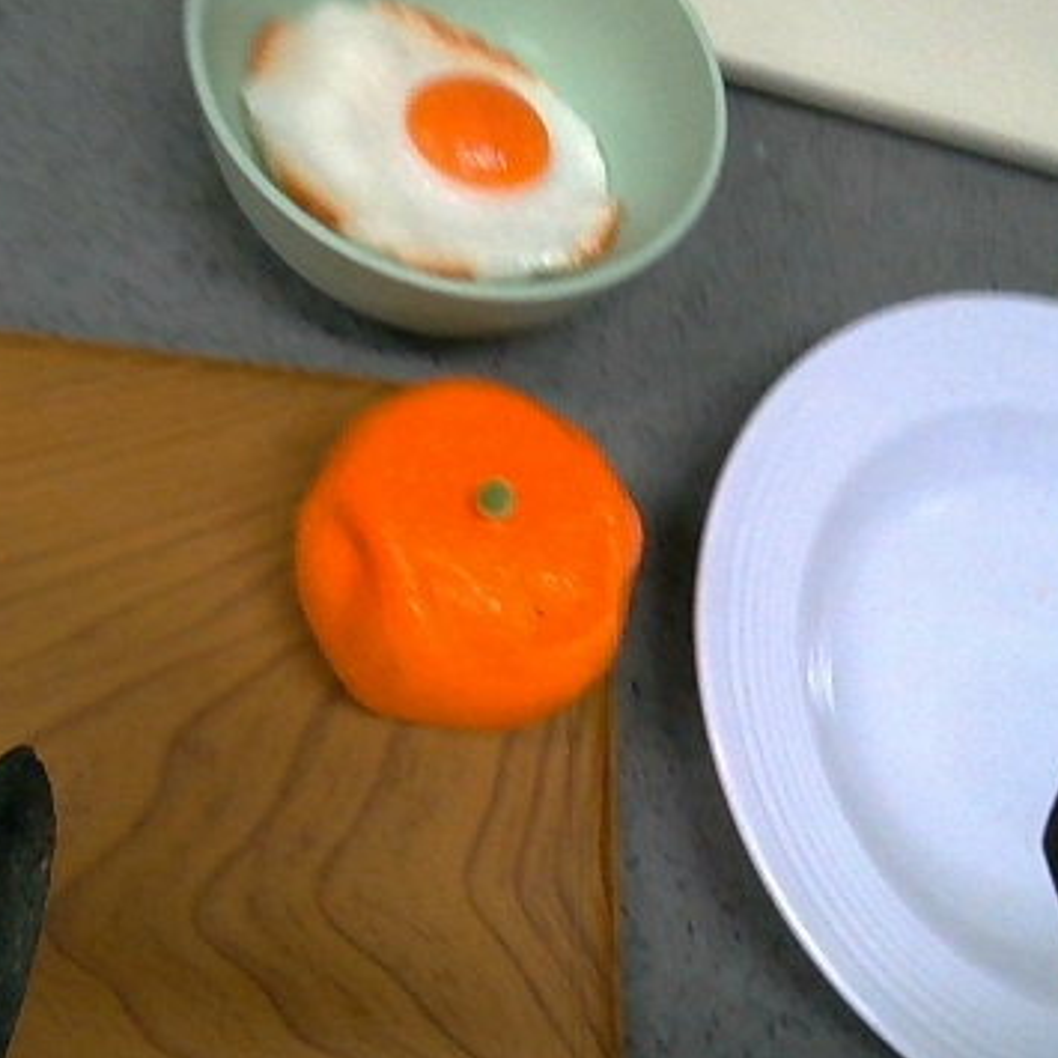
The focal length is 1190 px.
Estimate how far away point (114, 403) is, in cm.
28.4
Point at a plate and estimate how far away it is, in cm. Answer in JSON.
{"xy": [1008, 540], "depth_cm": 33.8}
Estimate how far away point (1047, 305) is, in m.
0.337
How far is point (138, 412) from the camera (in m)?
0.285
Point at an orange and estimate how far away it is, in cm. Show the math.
Position in the image: (466, 526)
Edges: (427, 722), (502, 385)
Span in the image = √((502 - 427)² + (722 - 385)²) = 345 px
True span ≈ 7.1 cm
Depth = focal length · true span / span in the image = 1190 · 7.1 / 345 = 24.5 cm
